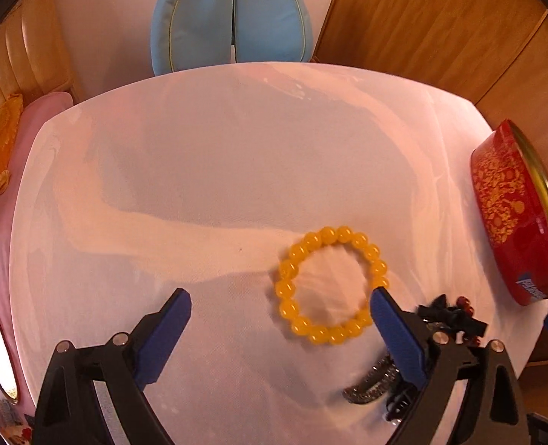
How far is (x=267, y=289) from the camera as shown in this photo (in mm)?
132

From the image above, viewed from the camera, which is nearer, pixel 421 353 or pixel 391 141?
pixel 421 353

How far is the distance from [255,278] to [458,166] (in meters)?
0.273

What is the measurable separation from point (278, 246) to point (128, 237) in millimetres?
99

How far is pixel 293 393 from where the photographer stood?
109mm

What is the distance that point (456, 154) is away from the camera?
223 millimetres

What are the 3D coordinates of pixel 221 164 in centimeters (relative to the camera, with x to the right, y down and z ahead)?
(-3.7, -4.2, 15.9)

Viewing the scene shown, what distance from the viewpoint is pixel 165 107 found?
174 mm

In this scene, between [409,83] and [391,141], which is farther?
[409,83]

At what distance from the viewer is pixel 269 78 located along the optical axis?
206 millimetres

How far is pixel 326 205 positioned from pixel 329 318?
3.01 inches

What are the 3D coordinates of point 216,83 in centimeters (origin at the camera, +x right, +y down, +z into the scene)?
(-5.7, -13.6, 19.3)

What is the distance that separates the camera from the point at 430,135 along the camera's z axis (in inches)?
8.79

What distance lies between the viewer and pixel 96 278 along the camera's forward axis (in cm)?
11.5

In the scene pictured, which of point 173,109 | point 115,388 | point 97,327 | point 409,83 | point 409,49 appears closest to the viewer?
point 115,388

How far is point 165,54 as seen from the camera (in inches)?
15.13

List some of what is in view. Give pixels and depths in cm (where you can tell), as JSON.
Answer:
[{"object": "red tin", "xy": [508, 222]}, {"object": "white bench", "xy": [206, 169], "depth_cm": 15.6}, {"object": "yellow bead bracelet", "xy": [331, 285]}]

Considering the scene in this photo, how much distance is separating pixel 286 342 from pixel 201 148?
14.4cm
